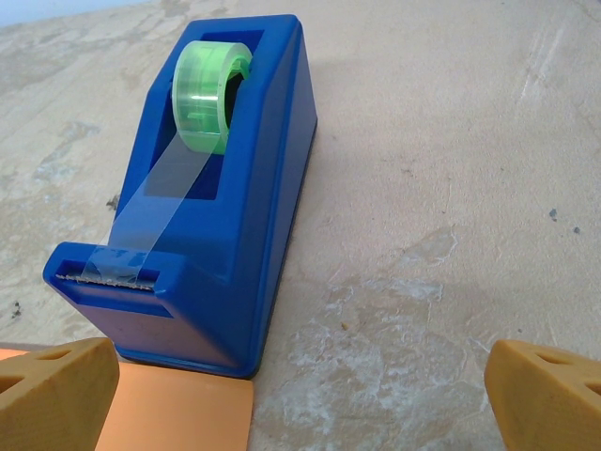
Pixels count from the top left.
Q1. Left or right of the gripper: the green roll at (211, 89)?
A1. Left

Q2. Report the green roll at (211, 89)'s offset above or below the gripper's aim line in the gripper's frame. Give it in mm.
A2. 56 millimetres up

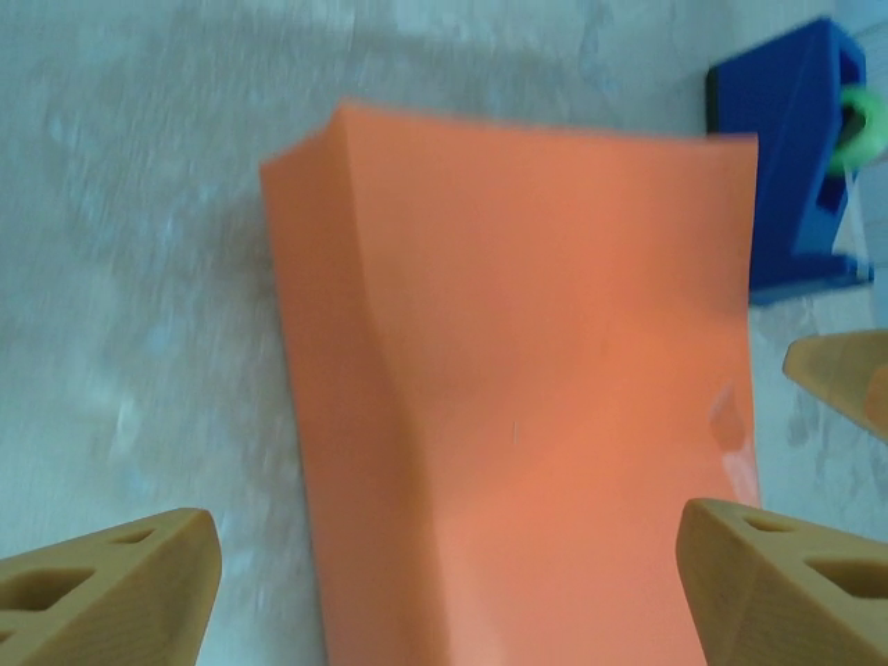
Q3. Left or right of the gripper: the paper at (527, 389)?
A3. Right

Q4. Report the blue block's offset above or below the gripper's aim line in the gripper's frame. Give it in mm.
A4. 30 millimetres up

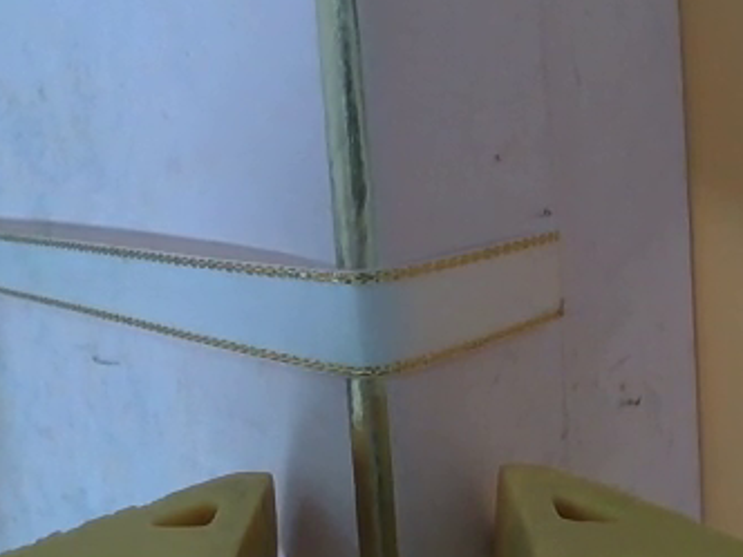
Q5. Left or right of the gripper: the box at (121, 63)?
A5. Left

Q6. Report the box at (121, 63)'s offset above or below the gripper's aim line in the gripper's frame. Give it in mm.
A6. 38 millimetres up

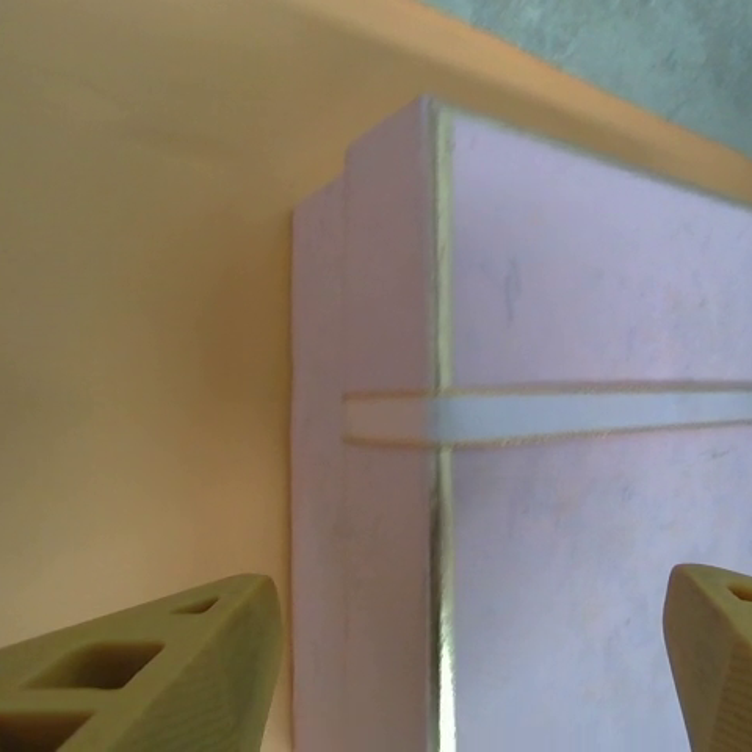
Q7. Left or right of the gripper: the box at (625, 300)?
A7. Right

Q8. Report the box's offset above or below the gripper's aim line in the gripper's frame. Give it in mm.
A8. 27 millimetres up

